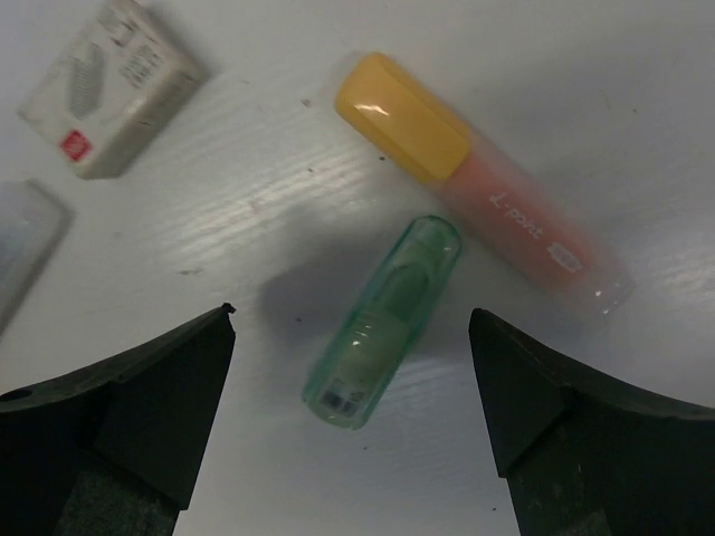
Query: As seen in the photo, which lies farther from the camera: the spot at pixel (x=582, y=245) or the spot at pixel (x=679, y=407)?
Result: The spot at pixel (x=582, y=245)
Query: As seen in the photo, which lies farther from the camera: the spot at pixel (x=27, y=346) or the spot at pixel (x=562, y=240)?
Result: The spot at pixel (x=27, y=346)
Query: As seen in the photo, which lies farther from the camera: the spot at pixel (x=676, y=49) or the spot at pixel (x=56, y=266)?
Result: The spot at pixel (x=56, y=266)
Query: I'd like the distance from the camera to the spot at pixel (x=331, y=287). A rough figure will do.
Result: 16cm
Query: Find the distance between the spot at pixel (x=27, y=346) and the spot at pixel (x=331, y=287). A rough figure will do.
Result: 13cm
